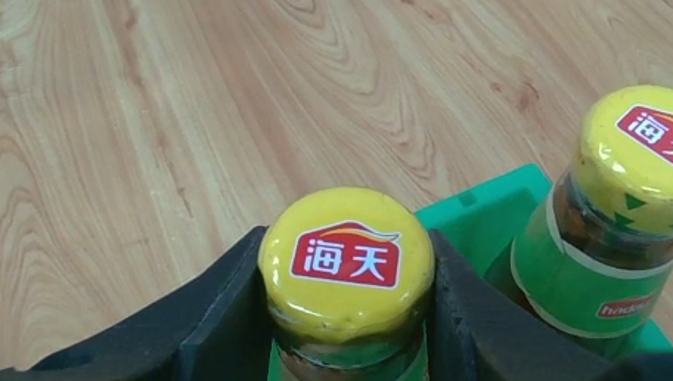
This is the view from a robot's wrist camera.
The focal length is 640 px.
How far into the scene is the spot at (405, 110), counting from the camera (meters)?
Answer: Approximately 0.383 meters
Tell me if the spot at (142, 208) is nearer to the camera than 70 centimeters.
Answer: Yes
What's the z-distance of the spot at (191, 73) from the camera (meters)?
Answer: Approximately 0.409 meters
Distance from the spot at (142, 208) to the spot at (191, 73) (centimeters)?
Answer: Approximately 10.2 centimeters
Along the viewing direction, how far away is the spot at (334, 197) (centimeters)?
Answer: Approximately 12.4 centimeters
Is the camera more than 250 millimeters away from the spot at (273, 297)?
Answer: No
